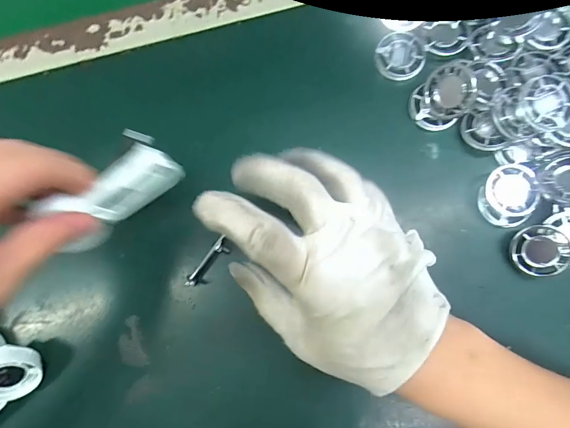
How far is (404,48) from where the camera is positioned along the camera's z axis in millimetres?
300

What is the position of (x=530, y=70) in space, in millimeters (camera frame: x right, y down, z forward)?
(186, -109, 279)

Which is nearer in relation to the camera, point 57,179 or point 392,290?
point 392,290

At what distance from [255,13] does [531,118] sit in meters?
0.23

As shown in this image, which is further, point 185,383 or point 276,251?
point 185,383

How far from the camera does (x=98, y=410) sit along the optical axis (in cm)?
32.2

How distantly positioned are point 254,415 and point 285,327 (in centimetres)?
13.1

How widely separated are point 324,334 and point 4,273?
0.16 m

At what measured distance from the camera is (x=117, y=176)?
0.741ft

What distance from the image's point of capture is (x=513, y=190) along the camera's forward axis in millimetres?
272

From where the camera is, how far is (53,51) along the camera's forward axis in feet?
1.11

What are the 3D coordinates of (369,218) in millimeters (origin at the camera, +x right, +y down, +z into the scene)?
(46, 2, 205)

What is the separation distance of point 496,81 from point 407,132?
74 millimetres

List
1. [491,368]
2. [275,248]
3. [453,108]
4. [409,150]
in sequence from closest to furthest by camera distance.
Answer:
[275,248], [491,368], [453,108], [409,150]

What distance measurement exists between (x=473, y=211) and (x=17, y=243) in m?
0.29

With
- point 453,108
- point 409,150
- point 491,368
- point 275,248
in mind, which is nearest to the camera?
point 275,248

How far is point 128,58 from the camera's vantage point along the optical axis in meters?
0.33

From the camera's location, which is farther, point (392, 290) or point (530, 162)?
point (530, 162)

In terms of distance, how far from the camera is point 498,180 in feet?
0.90

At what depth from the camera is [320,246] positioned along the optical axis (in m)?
0.19

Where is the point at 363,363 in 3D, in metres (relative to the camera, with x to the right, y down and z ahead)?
(0.041, 0.078, 0.198)

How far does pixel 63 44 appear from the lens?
33.7cm

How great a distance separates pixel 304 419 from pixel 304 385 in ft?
0.08
